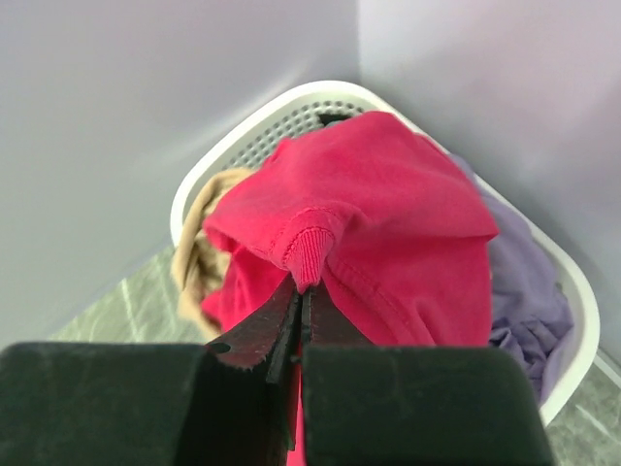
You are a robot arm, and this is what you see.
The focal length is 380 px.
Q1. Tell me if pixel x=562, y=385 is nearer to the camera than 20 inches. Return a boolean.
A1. true

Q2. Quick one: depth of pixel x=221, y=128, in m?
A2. 0.371 meters

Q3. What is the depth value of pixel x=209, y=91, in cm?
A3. 32.6 centimeters

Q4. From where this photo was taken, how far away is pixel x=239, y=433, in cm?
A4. 4.9 centimeters

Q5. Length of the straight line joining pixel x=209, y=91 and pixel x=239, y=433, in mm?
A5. 324 millimeters

